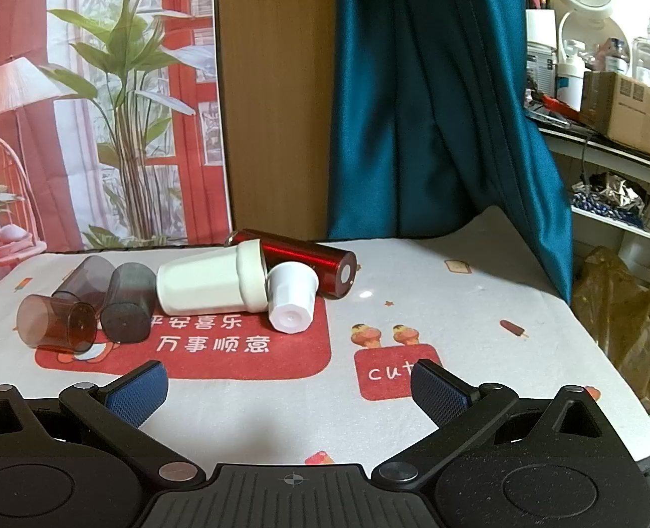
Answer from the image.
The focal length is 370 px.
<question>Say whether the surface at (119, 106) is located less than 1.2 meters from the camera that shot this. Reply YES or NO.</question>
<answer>YES</answer>
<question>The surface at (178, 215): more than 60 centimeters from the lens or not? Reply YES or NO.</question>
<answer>YES</answer>
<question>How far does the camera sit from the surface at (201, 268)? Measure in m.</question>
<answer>0.429 meters</answer>
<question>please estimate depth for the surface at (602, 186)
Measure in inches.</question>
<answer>18.9 inches</answer>
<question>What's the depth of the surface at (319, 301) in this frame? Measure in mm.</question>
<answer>496 millimeters</answer>
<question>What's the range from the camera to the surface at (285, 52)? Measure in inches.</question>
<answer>23.6 inches</answer>
